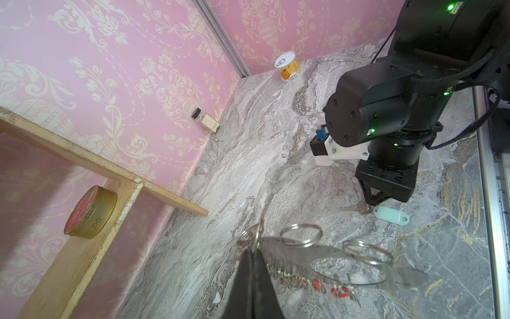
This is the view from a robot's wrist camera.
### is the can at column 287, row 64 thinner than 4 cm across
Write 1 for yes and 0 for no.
0

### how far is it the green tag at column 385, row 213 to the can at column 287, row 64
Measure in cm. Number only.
49

